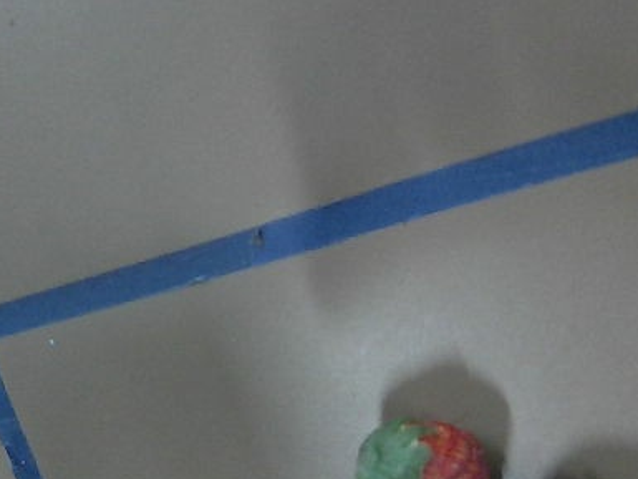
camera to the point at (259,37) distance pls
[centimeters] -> 18.9 centimeters
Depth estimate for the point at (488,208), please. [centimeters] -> 18.3 centimeters
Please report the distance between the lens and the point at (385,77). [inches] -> 7.2 inches
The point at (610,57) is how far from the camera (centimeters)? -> 17.0 centimeters
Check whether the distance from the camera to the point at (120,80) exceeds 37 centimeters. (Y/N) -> N
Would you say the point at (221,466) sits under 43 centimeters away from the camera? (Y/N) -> Y
